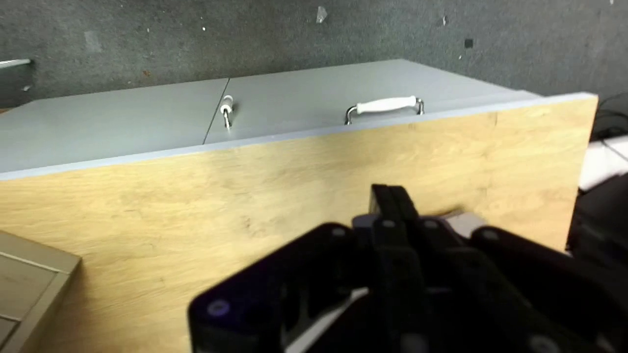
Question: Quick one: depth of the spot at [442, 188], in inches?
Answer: 21.6

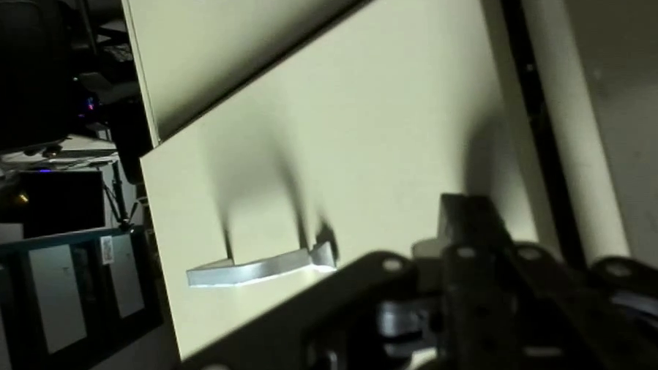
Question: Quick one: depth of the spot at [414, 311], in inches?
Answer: 4.7

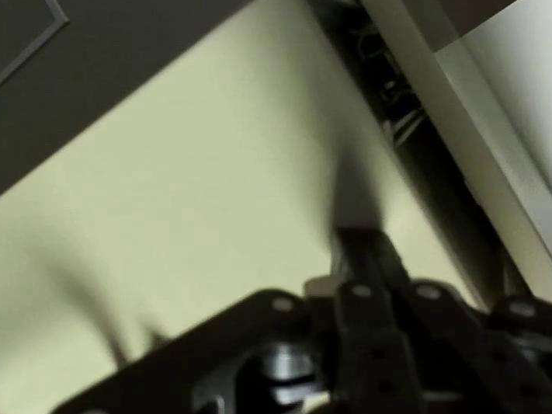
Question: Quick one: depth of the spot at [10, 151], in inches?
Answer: 13.4

